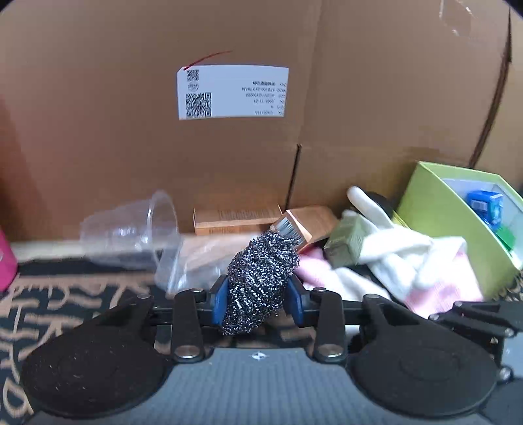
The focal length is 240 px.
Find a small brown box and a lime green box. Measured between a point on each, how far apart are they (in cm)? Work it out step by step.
Small brown box: pixel (209, 222), depth ≈ 20.8 cm
Lime green box: pixel (433, 207), depth ≈ 20.7 cm
Gap across the image ≈ 22.6 cm
Depth gap = 20.8 − 20.7 = 0.1 cm
Distance = √(gap across the image² + depth gap²) = √(22.6² + 0.1²) = 22.6 cm
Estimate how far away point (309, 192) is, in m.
0.231
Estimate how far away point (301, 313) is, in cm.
10.1
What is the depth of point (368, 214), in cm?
22.2
